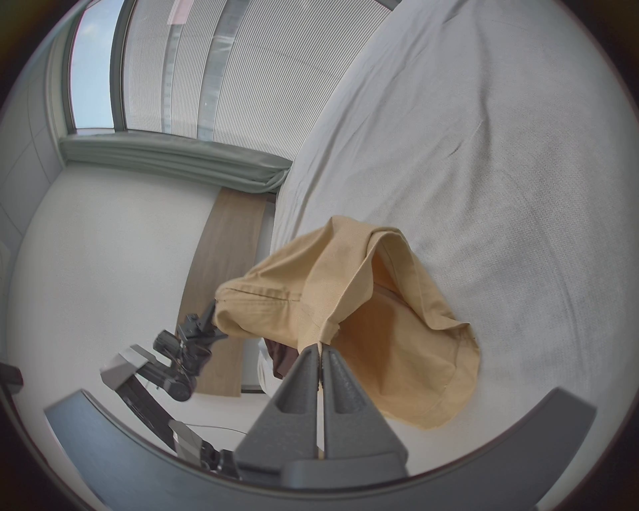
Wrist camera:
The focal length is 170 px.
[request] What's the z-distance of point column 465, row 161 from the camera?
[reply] Approx. 14.8 centimeters.
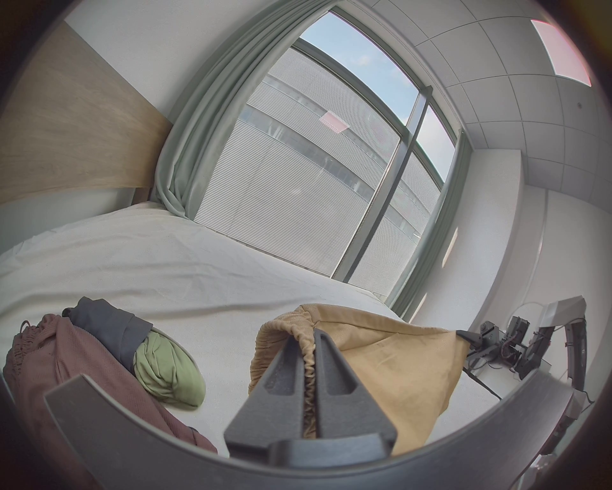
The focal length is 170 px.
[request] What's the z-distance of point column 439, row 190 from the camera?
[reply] Approx. 171.3 centimeters.
